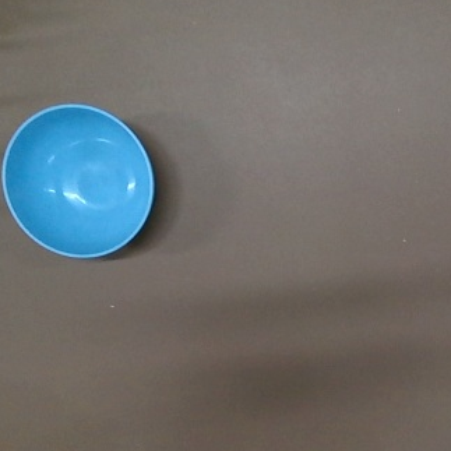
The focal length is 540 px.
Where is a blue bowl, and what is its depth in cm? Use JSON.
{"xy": [80, 186], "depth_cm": 51.6}
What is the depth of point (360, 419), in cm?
56.9
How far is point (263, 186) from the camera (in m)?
0.526
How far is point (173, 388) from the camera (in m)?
0.563
